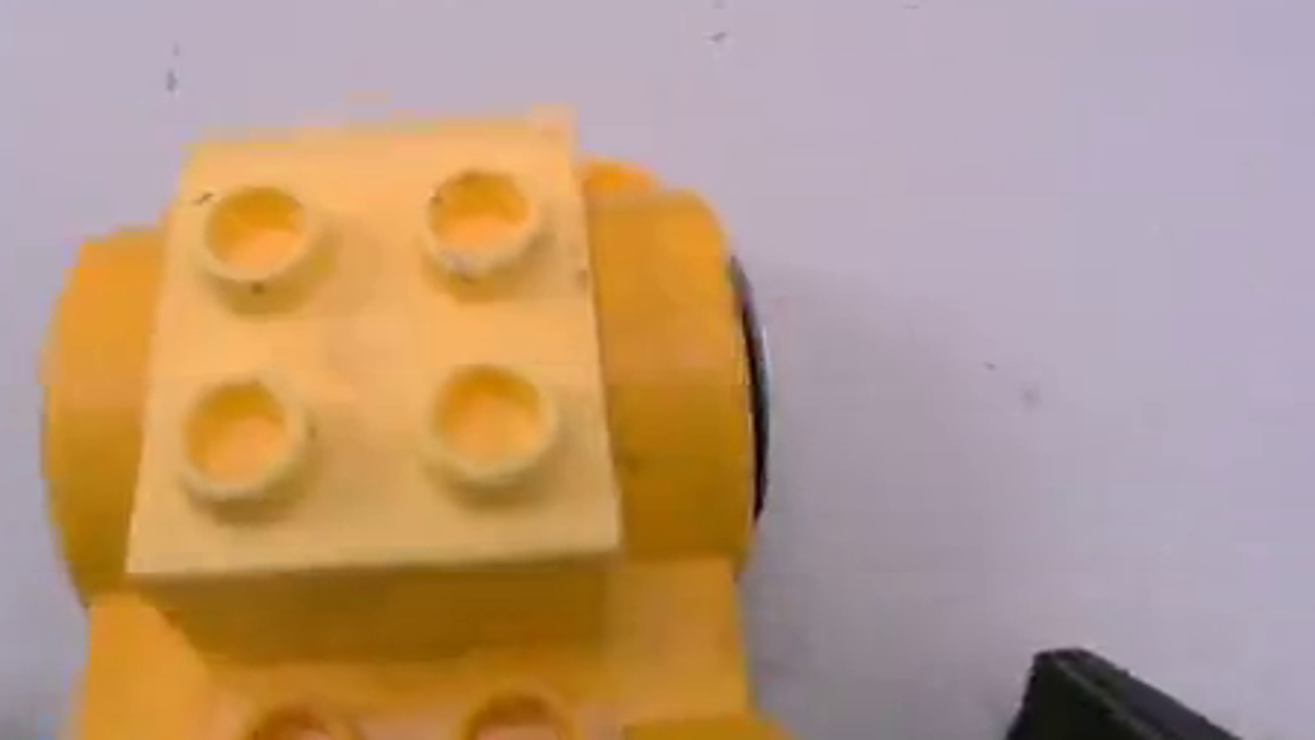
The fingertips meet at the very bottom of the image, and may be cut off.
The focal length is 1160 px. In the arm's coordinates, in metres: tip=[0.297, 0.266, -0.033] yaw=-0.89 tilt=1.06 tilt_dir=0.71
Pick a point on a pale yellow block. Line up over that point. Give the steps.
Pale yellow block: at (380, 353)
Spot straight below the gripper: (496, 726)
Gap right in the image ≈ -0.007 m
Gap up in the image ≈ 0.016 m
Image right, in the arm's axes = (cos(yaw), sin(yaw)) = (cos(-0.89), sin(-0.89)) = (0.629, -0.777)
Image up, in the arm's axes = (-sin(yaw), cos(yaw)) = (0.777, 0.629)
Move = gap right * image right + gap up * image up = -0.007 * (0.629, -0.777) + 0.016 * (0.777, 0.629) = (0.008, 0.016) m
New position = tip + move = (0.297, 0.266) + (0.008, 0.016) = (0.305, 0.282) m
Distance to move = sqrt(0.008^2 + 0.016^2) = 0.018 m
Already lined up (within 0.02 m)? 0.018 < 0.02, so yes
